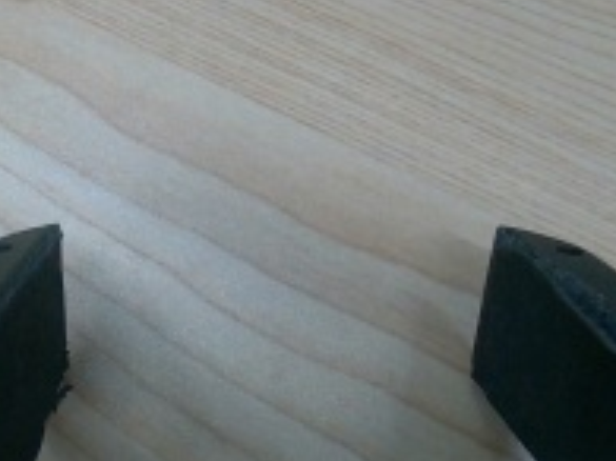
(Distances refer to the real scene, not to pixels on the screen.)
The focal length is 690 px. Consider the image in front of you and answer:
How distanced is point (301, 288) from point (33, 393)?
5.1 cm

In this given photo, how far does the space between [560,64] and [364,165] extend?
4.9cm

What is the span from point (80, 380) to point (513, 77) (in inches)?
4.02

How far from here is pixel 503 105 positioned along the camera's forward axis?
141mm

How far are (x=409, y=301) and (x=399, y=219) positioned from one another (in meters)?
0.02

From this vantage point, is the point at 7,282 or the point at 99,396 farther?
the point at 99,396

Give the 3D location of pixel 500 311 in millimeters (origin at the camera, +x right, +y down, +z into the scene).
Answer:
(24, 10, 91)

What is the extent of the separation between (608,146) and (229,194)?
0.07 metres

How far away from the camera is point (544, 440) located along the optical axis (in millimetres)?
82

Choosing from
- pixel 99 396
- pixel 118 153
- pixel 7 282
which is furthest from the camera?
pixel 118 153

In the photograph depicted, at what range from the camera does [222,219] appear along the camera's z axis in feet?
0.39

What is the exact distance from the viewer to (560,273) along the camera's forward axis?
3.24 inches

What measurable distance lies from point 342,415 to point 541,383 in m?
0.03

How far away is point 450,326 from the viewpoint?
115mm

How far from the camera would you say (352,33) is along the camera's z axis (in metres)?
0.15

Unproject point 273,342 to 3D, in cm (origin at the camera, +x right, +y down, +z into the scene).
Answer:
(-0.6, 1.8, 10.9)

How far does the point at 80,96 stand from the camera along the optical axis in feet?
0.43

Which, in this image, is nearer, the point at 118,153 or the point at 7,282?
the point at 7,282

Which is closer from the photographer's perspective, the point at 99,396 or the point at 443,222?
the point at 99,396

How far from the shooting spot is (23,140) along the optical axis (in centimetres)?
12.3

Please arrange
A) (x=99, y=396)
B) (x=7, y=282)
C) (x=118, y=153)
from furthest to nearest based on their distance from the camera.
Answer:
(x=118, y=153) → (x=99, y=396) → (x=7, y=282)

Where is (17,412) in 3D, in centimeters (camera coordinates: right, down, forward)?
(-3.2, 2.0, 7.1)

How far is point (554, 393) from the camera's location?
8.1cm
